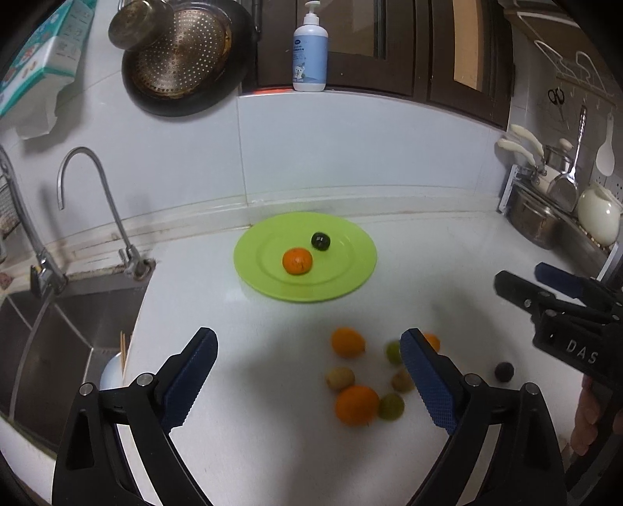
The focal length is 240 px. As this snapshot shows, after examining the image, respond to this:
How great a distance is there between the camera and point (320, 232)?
0.377 m

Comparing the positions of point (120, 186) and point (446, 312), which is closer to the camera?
point (446, 312)

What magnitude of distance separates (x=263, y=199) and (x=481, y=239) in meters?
0.481

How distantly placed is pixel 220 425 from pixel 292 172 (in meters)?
0.400

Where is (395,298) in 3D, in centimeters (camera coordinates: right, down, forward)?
(11.8, 4.8, 31.1)

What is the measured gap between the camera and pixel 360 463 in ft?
0.507

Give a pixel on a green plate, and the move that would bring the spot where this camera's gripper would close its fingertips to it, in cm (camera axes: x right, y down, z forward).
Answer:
(346, 280), offset (5.1, -1.3, 18.7)

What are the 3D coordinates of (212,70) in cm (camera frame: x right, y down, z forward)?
(-13.6, -27.4, 23.4)

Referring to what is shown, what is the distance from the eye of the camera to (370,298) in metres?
0.312

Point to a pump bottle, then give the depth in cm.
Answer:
(310, 58), 28.5 cm

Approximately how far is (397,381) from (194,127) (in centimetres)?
45.4

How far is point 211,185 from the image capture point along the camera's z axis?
393 millimetres

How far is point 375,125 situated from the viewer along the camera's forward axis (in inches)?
14.84

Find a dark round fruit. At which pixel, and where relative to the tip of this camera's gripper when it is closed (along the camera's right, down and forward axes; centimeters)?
(320, 241), offset (1.9, -7.0, 24.1)

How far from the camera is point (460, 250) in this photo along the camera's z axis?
1.314 feet

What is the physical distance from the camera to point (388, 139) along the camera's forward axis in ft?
1.315

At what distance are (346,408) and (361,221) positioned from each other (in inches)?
14.52

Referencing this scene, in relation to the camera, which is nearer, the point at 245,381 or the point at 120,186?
the point at 245,381

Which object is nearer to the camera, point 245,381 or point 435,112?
point 245,381

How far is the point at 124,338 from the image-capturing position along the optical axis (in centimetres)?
24.9

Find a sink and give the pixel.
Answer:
[58,331]
